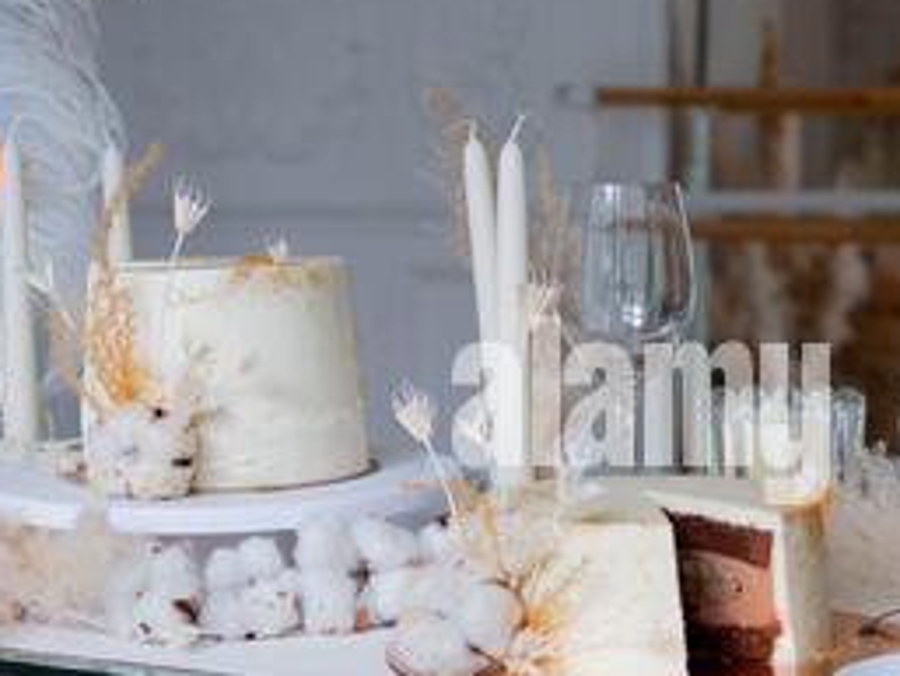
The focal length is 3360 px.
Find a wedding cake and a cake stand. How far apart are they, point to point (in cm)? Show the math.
Wedding cake: pixel (229, 376), depth ~ 178.0 cm
Cake stand: pixel (211, 509), depth ~ 173.1 cm
Difference in the image plane ~ 7.0 cm
Depth difference = 178.0 - 173.1 = 4.9 cm
Total distance = sqrt(difference in the image plane**2 + depth difference**2) = sqrt(7.0**2 + 4.9**2) = 8.5 cm
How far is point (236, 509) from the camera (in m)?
1.730
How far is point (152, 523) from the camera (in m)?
1.732
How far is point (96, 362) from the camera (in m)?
1.776
